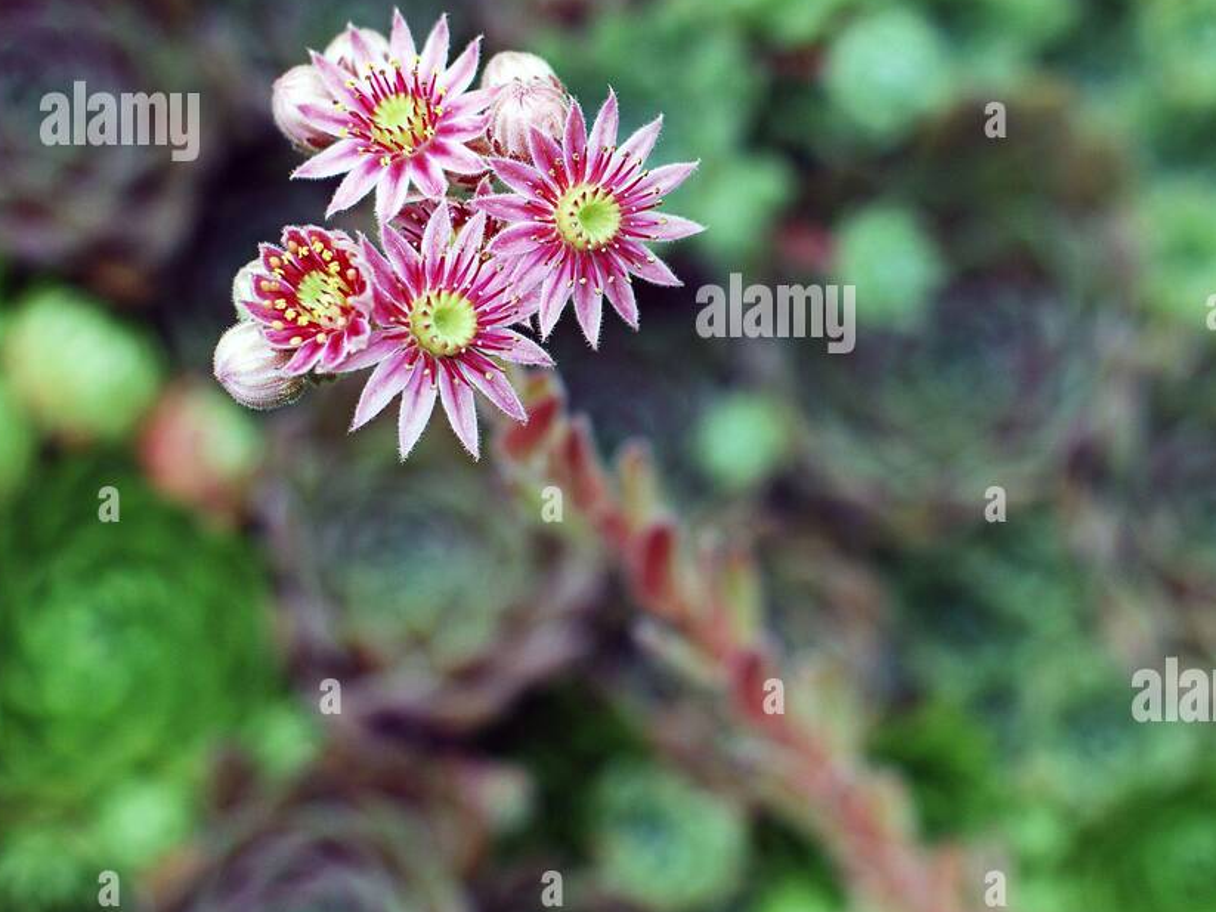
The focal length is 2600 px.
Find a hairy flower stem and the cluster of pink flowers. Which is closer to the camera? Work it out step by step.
Hairy flower stem: at (739, 676), depth: about 31.3 cm
Cluster of pink flowers: at (446, 231), depth: about 27.6 cm
Comparison: 27.6 < 31.3
Closer to the camera: cluster of pink flowers
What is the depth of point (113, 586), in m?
0.35
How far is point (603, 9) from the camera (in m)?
0.36
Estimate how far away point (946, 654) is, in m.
0.37
